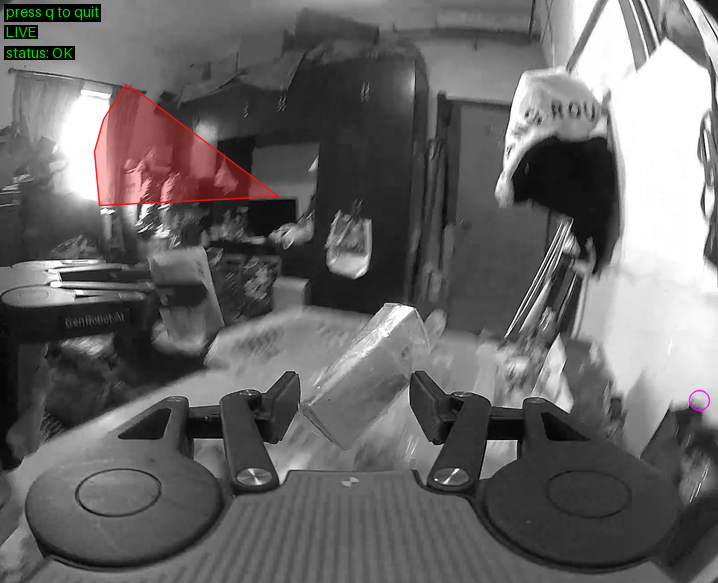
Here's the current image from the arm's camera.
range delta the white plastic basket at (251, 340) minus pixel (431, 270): -2.19 m
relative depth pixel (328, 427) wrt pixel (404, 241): -2.29 m
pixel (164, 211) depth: 2.76 m
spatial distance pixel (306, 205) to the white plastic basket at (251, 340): 2.85 m
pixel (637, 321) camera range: 0.74 m
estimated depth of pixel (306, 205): 3.05 m
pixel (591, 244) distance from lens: 1.04 m
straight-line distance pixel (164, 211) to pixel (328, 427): 3.33 m
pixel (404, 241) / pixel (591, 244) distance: 1.49 m
